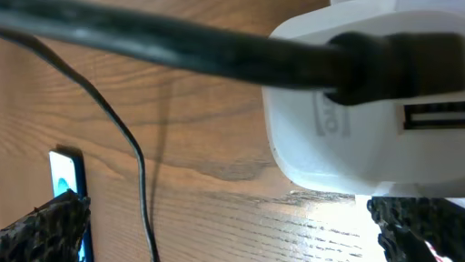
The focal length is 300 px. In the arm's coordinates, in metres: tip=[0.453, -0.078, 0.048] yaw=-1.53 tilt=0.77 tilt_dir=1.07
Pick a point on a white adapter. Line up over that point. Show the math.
White adapter: pixel (420, 146)
Spot straight below the gripper: (303, 165)
Offset right in the image ≈ 0.053 m
Offset up in the image ≈ 0.027 m
Image right, in the arm's axes = (cos(yaw), sin(yaw)) = (cos(-1.53), sin(-1.53)) = (0.041, -0.999)
Image up, in the arm's axes = (-sin(yaw), cos(yaw)) = (0.999, 0.041)
Move = offset right * image right + offset up * image up = 0.053 * (0.041, -0.999) + 0.027 * (0.999, 0.041) = (0.029, -0.052) m
Target = tip + move = (0.453, -0.078) + (0.029, -0.052) = (0.482, -0.130) m
Length of the move = sqrt(0.029^2 + (-0.052)^2) = 0.060 m
Lined up to begin with (within 0.02 m)? 0.060 >= 0.02, so no
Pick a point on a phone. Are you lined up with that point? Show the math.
Phone: pixel (67, 161)
Spot straight below the gripper: (303, 165)
Offset right in the image ≈ -0.259 m
Offset up in the image ≈ -0.044 m
Image right, in the arm's axes = (cos(yaw), sin(yaw)) = (cos(-1.53), sin(-1.53)) = (0.041, -0.999)
Image up, in the arm's axes = (-sin(yaw), cos(yaw)) = (0.999, 0.041)
Move = offset right * image right + offset up * image up = -0.259 * (0.041, -0.999) + (-0.044) * (0.999, 0.041) = (-0.055, 0.257) m
Target = tip + move = (0.453, -0.078) + (-0.055, 0.257) = (0.398, 0.179) m
Length of the move = sqrt((-0.055)^2 + 0.257^2) = 0.263 m
Lined up (within 0.02 m)? 0.263 >= 0.02, so no
